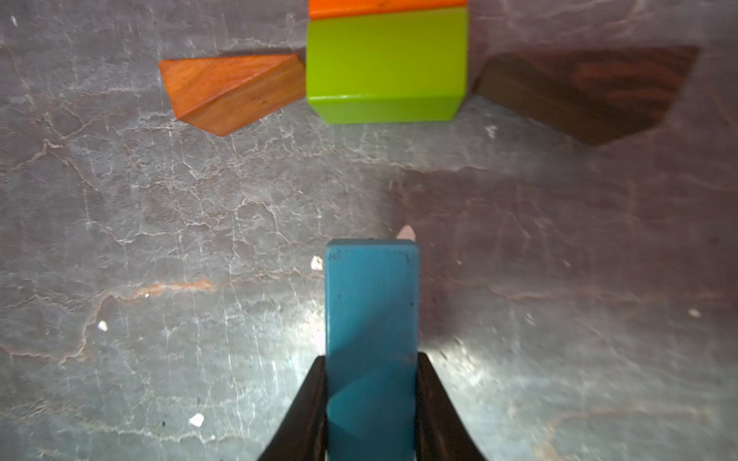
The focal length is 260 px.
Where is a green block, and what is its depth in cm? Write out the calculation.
Position in the image: (385, 63)
Edges: (306, 70), (466, 63)
Size in the image = √((466 - 306)² + (70 - 63)²) = 160 px
True size ≈ 6.0 cm
Distance = focal length × true size / size in the image = 260 × 6.0 / 160 = 9.8 cm
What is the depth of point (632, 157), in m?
0.112
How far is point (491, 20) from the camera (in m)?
0.118
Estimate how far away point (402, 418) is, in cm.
8.2
